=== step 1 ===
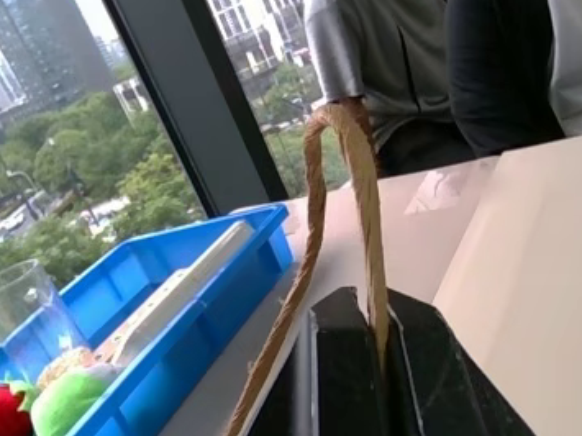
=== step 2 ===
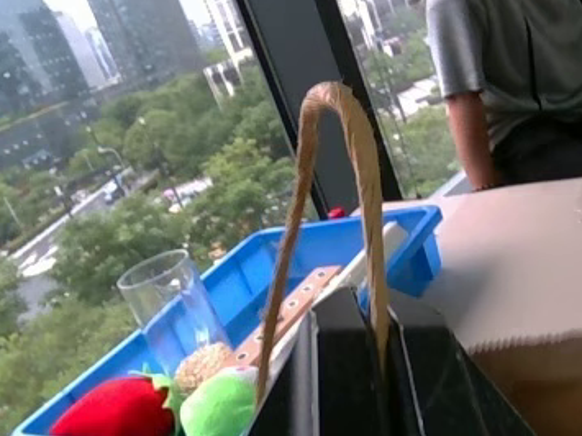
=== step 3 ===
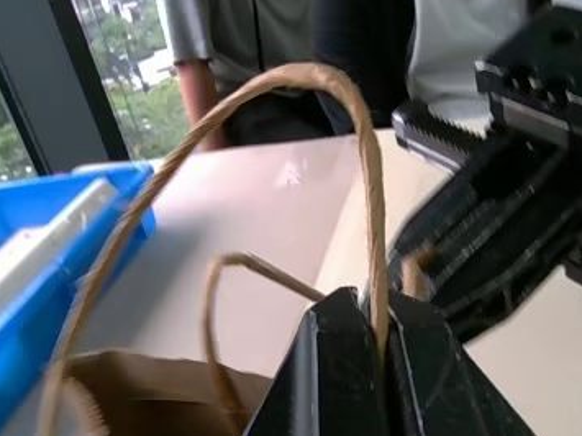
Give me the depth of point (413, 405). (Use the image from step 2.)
2.6 inches.
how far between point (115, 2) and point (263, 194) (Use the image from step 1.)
16.3 inches.
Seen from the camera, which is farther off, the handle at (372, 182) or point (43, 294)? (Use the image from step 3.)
Point (43, 294).
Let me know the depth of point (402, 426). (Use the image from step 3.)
2.5 inches.
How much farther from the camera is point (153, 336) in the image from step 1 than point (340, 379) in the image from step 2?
16.1 inches.
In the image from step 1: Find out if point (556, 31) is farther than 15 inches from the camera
Yes.
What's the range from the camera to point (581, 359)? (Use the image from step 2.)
9.3 inches.
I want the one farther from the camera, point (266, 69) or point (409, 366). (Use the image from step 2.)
Point (266, 69).
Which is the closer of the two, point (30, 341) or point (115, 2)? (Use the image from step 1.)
Point (30, 341).
